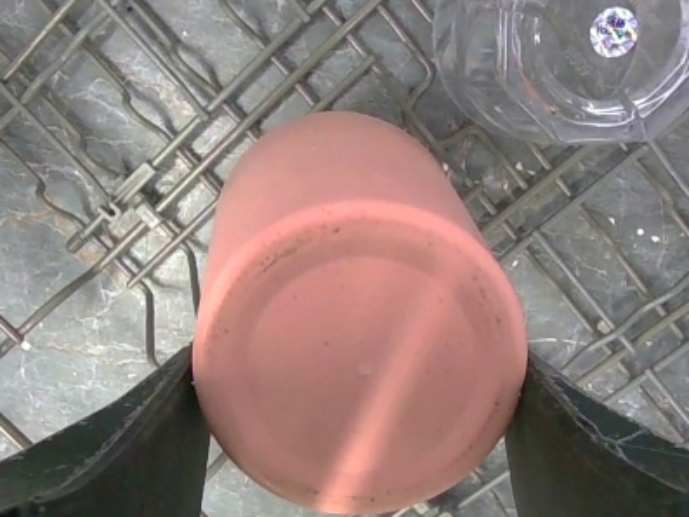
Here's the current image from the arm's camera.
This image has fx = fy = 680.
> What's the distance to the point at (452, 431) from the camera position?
12.2 cm from the camera.
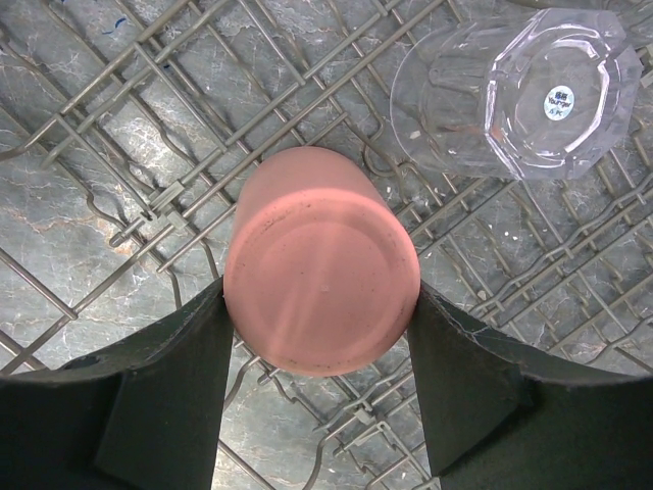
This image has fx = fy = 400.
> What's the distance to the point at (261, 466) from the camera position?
30.2 cm from the camera.
